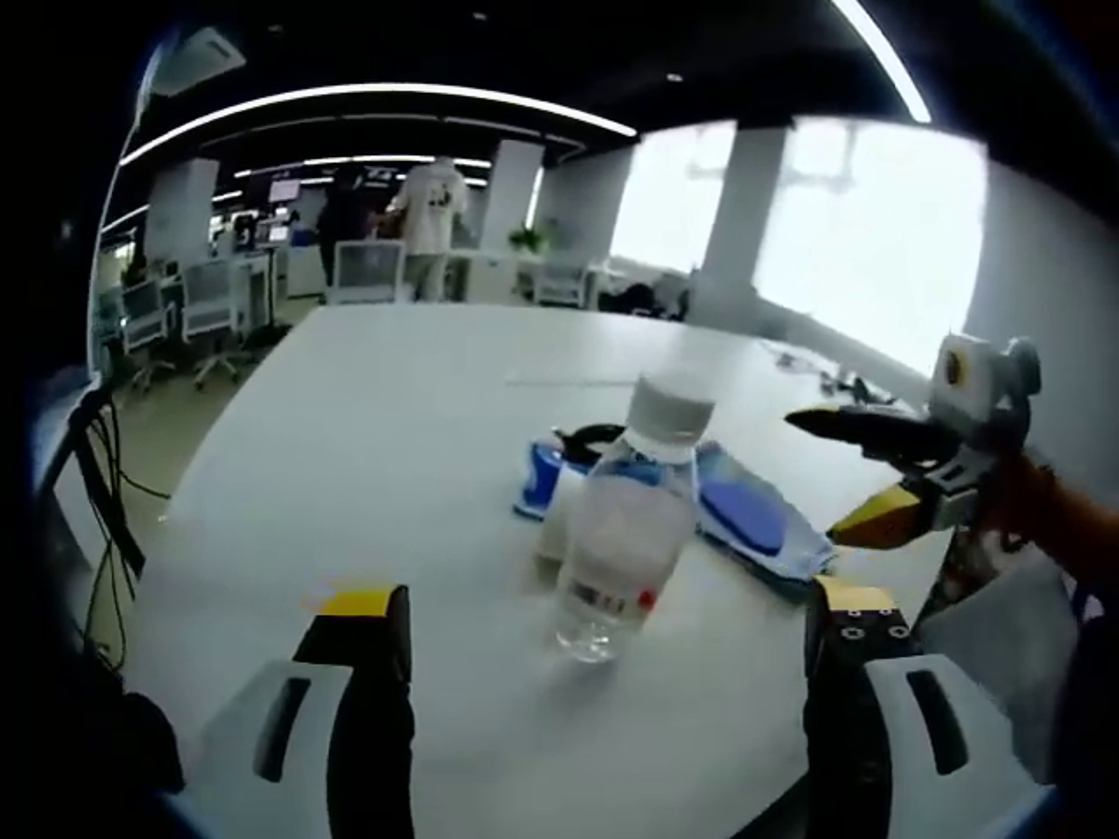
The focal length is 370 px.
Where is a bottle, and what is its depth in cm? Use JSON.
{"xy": [632, 523], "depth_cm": 14.9}
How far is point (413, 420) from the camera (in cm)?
40.4
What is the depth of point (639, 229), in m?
3.768
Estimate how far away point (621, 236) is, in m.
4.041
